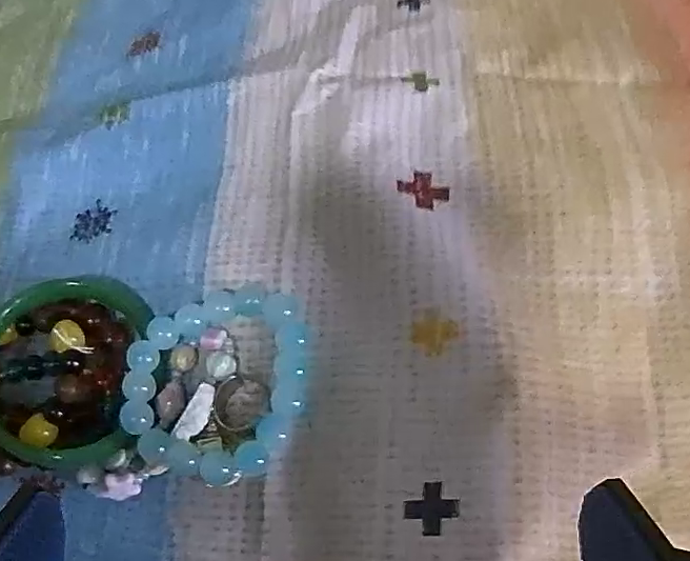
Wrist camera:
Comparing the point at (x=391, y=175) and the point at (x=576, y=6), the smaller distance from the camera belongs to the point at (x=391, y=175).
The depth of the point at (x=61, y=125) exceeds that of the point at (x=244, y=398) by 3 in.
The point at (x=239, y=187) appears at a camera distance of 10 in.
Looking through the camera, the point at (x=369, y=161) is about 10 in away.
